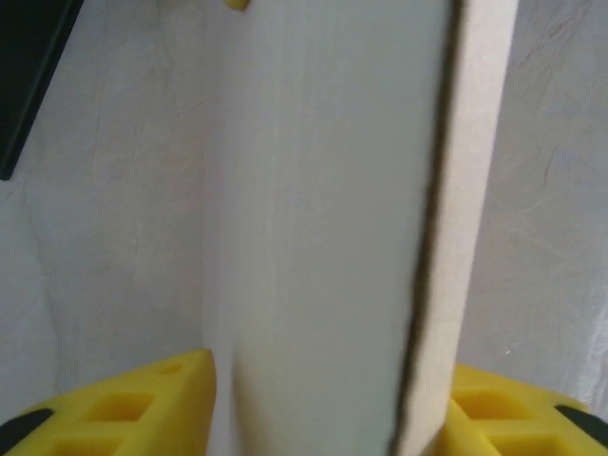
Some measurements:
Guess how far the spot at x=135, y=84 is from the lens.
About 23.1 cm
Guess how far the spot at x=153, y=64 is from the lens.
About 22.7 cm
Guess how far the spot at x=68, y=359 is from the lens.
About 23.5 cm
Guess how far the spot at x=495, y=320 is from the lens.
About 16.4 cm
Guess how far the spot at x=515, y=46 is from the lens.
About 16.7 cm
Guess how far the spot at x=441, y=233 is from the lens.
About 5.2 cm
